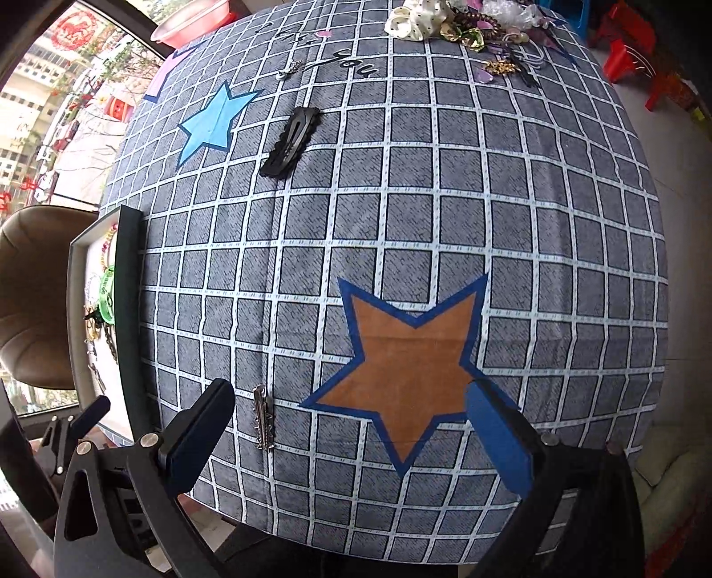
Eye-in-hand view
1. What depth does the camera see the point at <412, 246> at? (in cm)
18.9
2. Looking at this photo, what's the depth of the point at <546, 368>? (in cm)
16.3
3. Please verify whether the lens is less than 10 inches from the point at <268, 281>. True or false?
True
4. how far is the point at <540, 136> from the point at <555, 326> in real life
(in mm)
163
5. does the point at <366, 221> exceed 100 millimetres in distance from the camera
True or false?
True
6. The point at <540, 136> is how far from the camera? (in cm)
16.1
